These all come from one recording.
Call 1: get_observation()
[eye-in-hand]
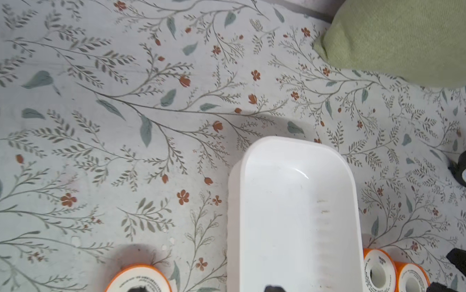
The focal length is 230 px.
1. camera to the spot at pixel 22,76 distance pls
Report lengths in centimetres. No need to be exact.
25 centimetres
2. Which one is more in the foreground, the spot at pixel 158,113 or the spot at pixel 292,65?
the spot at pixel 158,113
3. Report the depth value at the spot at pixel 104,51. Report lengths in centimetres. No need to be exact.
29 centimetres
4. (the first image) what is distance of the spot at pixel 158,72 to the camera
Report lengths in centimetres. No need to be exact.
31 centimetres
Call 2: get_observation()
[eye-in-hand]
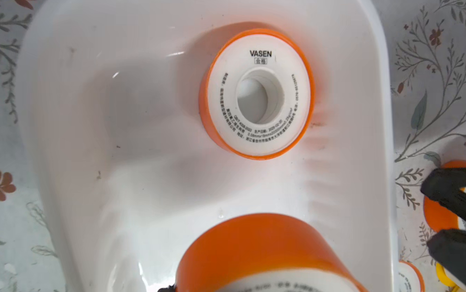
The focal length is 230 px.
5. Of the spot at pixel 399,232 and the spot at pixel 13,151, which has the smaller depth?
the spot at pixel 13,151
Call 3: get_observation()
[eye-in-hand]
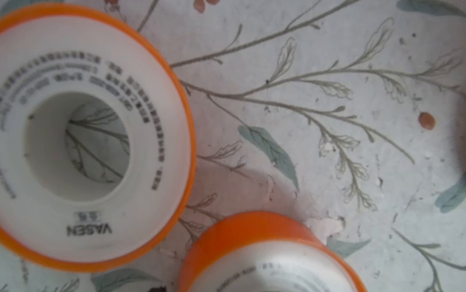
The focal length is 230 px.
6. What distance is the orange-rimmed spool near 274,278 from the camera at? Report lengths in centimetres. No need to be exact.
7 centimetres
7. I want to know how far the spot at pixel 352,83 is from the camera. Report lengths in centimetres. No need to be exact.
10 centimetres
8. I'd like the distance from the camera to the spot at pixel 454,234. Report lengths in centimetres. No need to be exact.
11 centimetres
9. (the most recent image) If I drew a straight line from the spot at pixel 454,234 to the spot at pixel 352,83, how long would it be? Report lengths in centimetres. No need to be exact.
8 centimetres
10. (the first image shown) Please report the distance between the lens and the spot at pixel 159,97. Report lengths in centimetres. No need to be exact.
30 centimetres
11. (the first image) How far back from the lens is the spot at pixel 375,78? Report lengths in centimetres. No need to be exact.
48 centimetres
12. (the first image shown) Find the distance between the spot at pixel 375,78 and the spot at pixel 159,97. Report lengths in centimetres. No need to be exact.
41 centimetres
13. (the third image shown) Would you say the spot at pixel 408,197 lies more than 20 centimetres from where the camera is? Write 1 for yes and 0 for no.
0
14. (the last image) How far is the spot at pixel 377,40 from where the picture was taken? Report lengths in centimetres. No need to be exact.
10 centimetres
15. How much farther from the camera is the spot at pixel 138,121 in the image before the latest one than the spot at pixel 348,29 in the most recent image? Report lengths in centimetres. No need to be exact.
4 centimetres
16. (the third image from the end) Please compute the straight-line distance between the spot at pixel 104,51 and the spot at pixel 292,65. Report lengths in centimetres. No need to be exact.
28 centimetres
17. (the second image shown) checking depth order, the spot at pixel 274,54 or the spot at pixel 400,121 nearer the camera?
the spot at pixel 274,54
